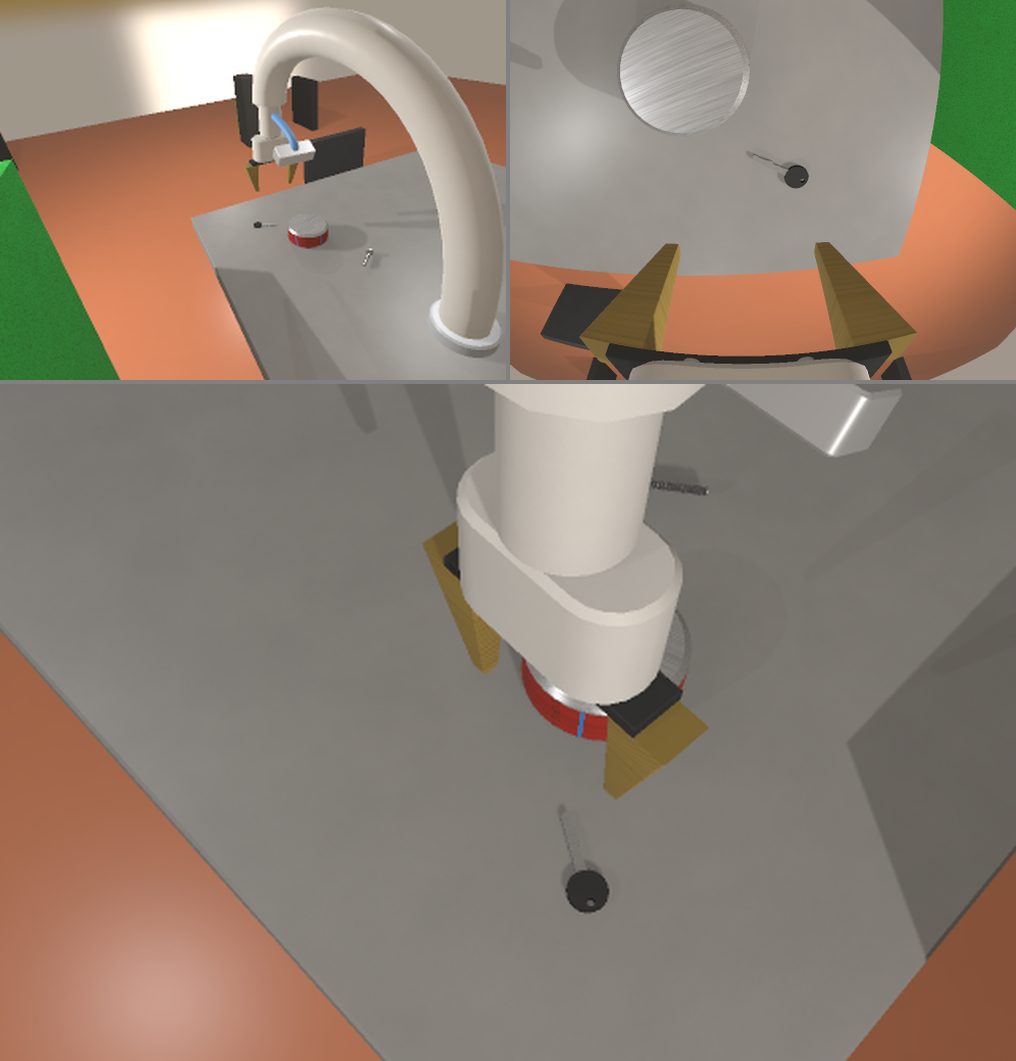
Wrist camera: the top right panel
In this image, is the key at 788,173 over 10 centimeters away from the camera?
Yes
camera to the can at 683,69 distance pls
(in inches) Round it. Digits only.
6
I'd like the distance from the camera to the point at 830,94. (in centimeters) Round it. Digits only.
19
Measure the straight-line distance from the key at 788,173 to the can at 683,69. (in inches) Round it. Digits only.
5
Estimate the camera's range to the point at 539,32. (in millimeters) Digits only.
144
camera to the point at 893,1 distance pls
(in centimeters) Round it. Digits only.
16
